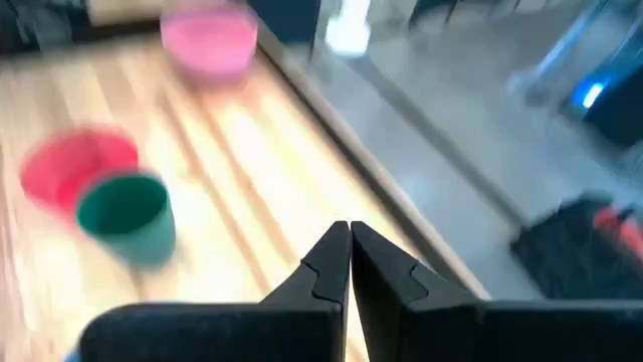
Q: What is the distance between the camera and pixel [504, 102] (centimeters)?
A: 196.7 centimeters
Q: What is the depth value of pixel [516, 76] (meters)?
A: 2.141 meters
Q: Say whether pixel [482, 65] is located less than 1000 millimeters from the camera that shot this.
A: No
